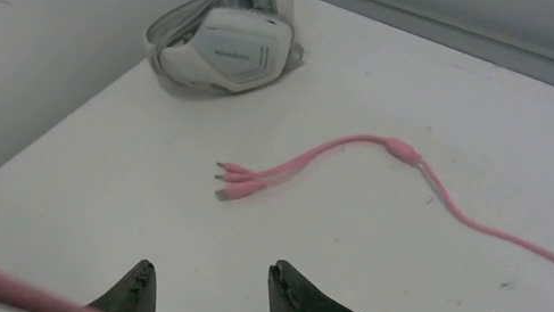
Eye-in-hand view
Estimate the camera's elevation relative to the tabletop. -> 33.9 centimetres.
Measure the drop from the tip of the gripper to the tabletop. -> 21.6 centimetres.
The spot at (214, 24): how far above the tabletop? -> 9.0 centimetres.
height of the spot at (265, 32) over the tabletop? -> 6.6 centimetres.
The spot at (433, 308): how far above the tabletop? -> 0.0 centimetres.
